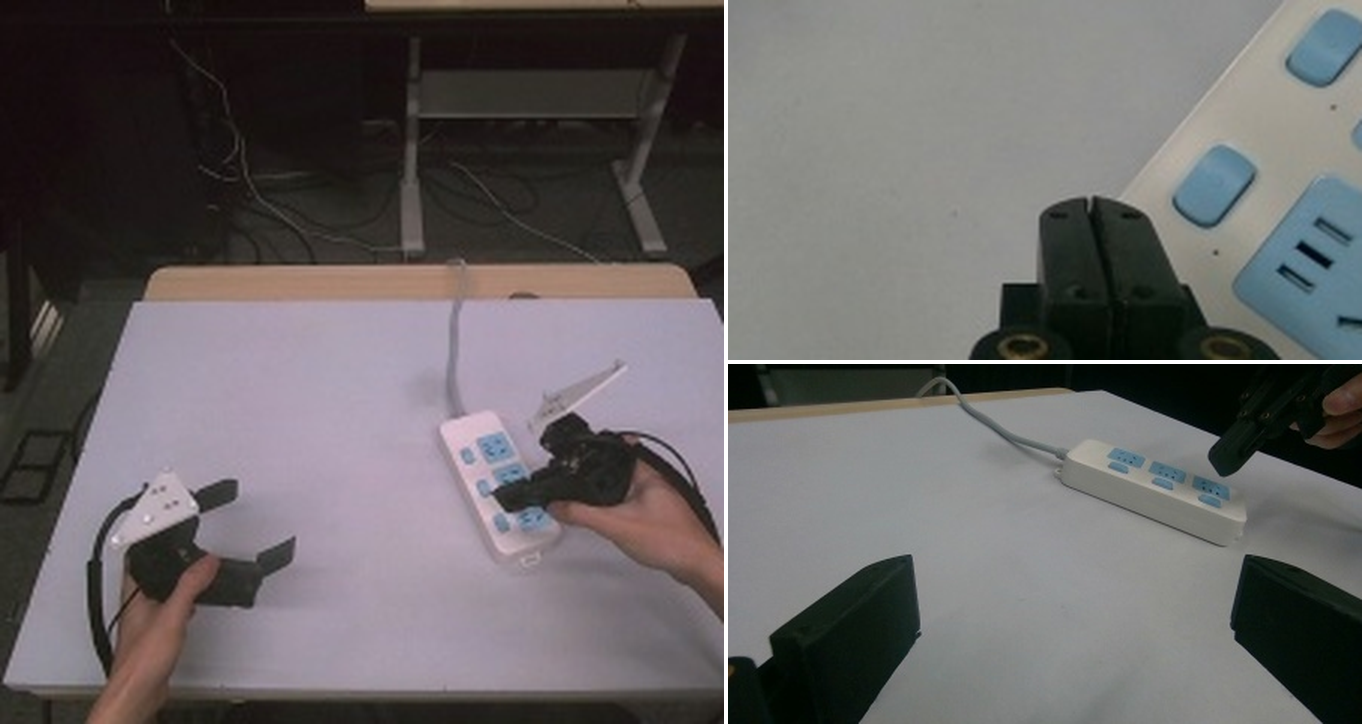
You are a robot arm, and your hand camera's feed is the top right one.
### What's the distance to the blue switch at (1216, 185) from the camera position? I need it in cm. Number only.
13.6

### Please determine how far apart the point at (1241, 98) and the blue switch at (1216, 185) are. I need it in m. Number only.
0.023

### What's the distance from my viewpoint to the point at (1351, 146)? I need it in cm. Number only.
13.4

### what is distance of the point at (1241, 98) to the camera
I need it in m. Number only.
0.144

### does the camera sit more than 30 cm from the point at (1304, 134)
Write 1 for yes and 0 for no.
0

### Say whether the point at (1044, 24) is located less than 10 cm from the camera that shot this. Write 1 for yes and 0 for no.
0

